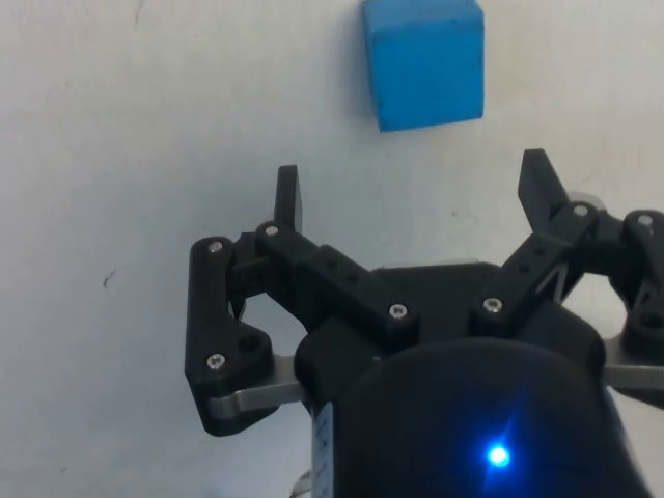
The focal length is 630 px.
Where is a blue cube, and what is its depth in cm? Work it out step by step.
Pixel: (425, 44)
Opposite edges: (369, 65), (482, 65)
Apparent size = 482 - 369 = 113 px
Actual size ≈ 5.0 cm
Depth = focal length × actual size / apparent size = 630 × 5.0 / 113 = 27.9 cm
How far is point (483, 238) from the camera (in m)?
0.402
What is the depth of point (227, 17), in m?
0.316
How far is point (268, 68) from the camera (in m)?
0.332
